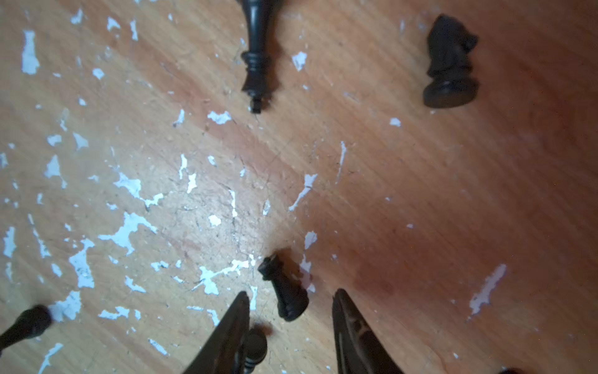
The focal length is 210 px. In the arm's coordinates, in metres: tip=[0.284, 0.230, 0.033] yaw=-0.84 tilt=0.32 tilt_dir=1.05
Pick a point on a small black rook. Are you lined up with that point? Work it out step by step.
Small black rook: at (285, 292)
Going straight down, the gripper lands at: (295, 288)
Gap right in the picture ≈ -0.006 m
Gap up in the picture ≈ -0.002 m
Picture right, in the arm's axes = (cos(yaw), sin(yaw)) = (cos(-0.84), sin(-0.84)) = (0.667, -0.745)
Picture up, in the arm's axes = (-sin(yaw), cos(yaw)) = (0.745, 0.667)
Move = gap right · picture right + gap up · picture up = -0.006 · (0.667, -0.745) + (-0.002) · (0.745, 0.667) = (-0.005, 0.003) m
New position = tip + move = (0.284, 0.230) + (-0.005, 0.003) = (0.279, 0.233) m
Length of the move = √((-0.005)² + 0.003²) = 0.006 m
Lined up (within 0.02 m)? 0.006 < 0.02, so yes
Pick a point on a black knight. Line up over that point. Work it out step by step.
Black knight: at (451, 65)
Going straight down, the gripper lands at: (295, 288)
Gap right in the picture ≈ 0.059 m
Gap up in the picture ≈ 0.094 m
Picture right, in the arm's axes = (cos(yaw), sin(yaw)) = (cos(-0.84), sin(-0.84)) = (0.667, -0.745)
Picture up, in the arm's axes = (-sin(yaw), cos(yaw)) = (0.745, 0.667)
Move = gap right · picture right + gap up · picture up = 0.059 · (0.667, -0.745) + 0.094 · (0.745, 0.667) = (0.109, 0.019) m
New position = tip + move = (0.284, 0.230) + (0.109, 0.019) = (0.393, 0.249) m
Length of the move = √(0.109² + 0.019²) = 0.111 m
Lined up to begin with (within 0.02 m)? 0.111 ≥ 0.02, so no
